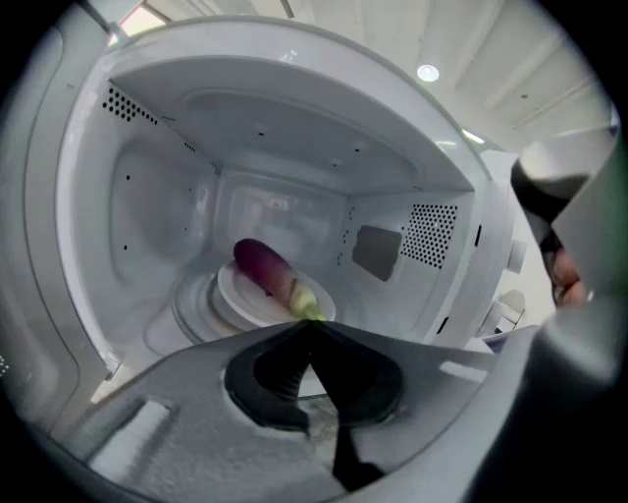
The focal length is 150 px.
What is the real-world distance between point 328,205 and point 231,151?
0.694 ft

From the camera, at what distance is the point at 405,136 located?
2.73 inches

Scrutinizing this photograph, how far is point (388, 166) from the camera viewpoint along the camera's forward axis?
137 millimetres

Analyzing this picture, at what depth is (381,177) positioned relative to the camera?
0.169 m

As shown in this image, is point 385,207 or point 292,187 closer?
point 385,207

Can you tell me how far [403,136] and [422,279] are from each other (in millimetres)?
131

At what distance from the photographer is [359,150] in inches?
5.39

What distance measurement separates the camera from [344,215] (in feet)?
1.041

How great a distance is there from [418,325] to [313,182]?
277 mm

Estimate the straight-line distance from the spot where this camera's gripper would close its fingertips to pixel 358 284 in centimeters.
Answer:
14.3

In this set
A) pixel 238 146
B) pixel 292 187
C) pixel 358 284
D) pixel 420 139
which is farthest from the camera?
pixel 292 187

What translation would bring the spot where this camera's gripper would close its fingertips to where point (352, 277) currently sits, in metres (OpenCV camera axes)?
(0.064, -0.004, 0.147)

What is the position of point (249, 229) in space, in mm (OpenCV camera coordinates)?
(-131, -43, 294)

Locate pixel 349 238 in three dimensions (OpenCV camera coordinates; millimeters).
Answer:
(74, -24, 287)

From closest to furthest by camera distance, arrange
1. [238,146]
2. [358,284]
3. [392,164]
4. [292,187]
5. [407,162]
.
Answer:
[407,162]
[392,164]
[238,146]
[358,284]
[292,187]

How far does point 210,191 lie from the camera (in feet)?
0.769

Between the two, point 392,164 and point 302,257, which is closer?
point 392,164

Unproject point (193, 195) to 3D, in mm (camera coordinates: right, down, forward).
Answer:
(-191, -87, 193)

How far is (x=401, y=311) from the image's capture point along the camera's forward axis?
14.5 cm

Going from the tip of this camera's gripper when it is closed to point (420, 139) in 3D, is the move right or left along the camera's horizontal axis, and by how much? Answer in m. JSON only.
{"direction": "right", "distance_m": 0.059}

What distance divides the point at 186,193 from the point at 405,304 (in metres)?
0.325

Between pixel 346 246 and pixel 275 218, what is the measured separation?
0.520 feet

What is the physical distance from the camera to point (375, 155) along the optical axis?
0.131 m

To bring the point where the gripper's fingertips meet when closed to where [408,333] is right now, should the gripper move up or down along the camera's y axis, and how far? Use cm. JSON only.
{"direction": "down", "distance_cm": 3.4}

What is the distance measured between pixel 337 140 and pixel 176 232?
23.7cm

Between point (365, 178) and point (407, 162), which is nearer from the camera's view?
point (407, 162)

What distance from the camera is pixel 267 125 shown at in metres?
0.119
